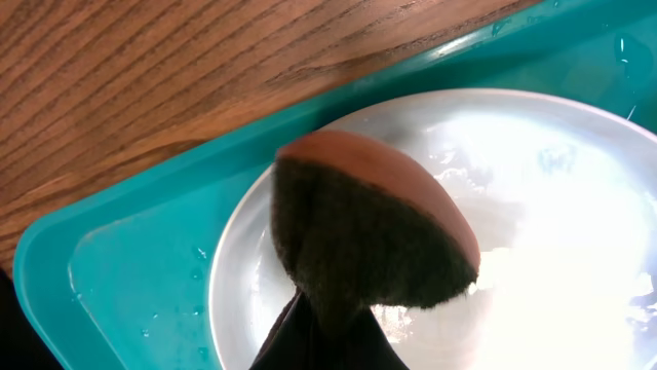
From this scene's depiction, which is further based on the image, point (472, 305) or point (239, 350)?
point (239, 350)

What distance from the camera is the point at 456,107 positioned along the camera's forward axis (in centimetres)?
11.1

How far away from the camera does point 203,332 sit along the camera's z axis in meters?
0.17

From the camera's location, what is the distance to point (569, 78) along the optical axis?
0.11 meters

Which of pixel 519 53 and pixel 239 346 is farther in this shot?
pixel 239 346

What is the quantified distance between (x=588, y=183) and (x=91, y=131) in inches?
7.79

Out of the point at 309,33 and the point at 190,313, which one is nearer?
the point at 309,33

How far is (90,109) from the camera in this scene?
0.465ft

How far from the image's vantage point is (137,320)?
0.17 m

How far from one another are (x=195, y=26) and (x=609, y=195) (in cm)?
16.0

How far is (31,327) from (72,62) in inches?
5.56

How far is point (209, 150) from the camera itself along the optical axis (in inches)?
4.82

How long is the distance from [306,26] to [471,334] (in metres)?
0.14

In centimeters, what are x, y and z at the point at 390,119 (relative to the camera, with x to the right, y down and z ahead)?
(2.1, -2.3, 11.6)

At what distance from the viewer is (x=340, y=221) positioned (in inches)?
2.87

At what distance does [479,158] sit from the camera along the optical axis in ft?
0.39

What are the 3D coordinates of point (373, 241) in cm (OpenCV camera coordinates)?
(0.9, 1.2, 7.3)

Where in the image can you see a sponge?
(371, 226)
